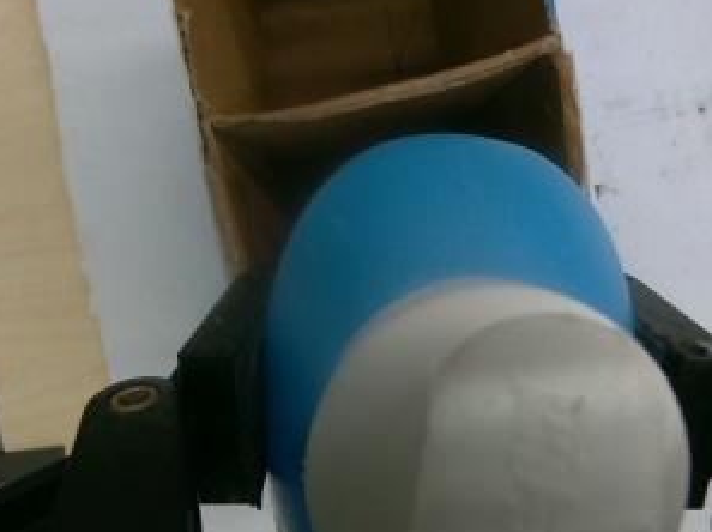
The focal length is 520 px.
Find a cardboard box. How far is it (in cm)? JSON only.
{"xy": [341, 63], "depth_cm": 29.2}
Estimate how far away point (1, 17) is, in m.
0.296
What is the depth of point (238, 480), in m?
0.074
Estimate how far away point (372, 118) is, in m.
0.149
